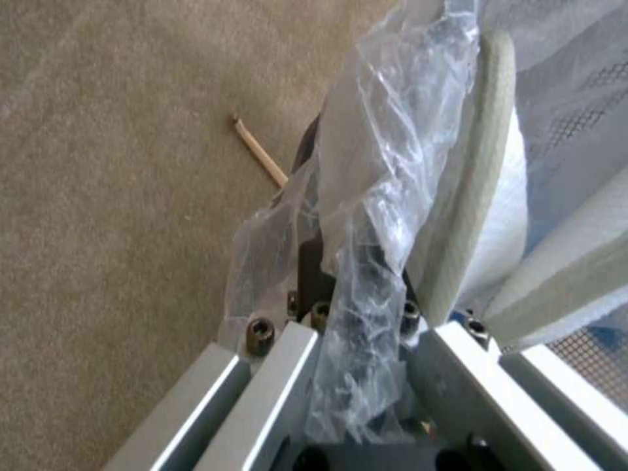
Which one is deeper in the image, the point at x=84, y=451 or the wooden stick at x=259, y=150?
The wooden stick at x=259, y=150.
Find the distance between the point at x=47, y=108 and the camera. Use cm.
About 41.5 cm.
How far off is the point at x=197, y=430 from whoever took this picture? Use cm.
About 6.9 cm.
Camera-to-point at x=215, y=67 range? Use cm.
About 55.6 cm.
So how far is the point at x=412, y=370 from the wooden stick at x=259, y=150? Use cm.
About 49.4 cm.
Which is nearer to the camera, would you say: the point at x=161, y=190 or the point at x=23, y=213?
The point at x=23, y=213.
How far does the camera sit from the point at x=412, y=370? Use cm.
About 10.1 cm.
